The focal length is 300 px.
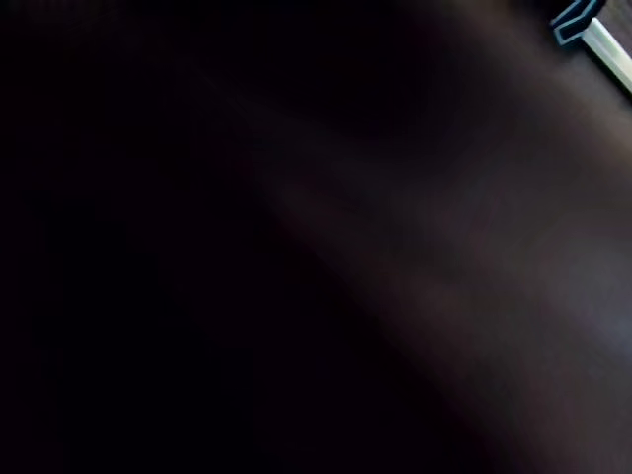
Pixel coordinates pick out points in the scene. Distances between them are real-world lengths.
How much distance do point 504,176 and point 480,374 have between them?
8.2 cm

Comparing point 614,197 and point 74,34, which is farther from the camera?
point 614,197

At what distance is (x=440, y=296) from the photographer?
11.2cm

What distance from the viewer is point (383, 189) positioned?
115mm

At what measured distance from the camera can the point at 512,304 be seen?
0.12 metres

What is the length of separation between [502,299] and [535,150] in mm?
70

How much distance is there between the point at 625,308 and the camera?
12.5 cm

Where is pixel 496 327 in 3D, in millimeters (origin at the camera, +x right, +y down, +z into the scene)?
(72, 30, 115)

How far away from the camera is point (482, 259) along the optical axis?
11.9 cm

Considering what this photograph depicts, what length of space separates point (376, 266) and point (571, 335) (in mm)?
87

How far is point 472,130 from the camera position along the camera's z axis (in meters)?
0.13

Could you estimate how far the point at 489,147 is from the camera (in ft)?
0.42

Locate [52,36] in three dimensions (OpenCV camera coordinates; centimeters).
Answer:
(-8.3, -6.9, 9.4)

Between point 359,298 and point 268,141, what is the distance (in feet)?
0.21

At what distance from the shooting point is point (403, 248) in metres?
0.11

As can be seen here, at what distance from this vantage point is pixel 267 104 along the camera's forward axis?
10.9cm

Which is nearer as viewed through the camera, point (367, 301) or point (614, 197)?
point (367, 301)

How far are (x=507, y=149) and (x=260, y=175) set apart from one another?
0.11m

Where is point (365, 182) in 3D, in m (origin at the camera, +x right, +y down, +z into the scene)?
(0.022, -0.025, 0.114)

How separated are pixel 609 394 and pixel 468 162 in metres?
0.11
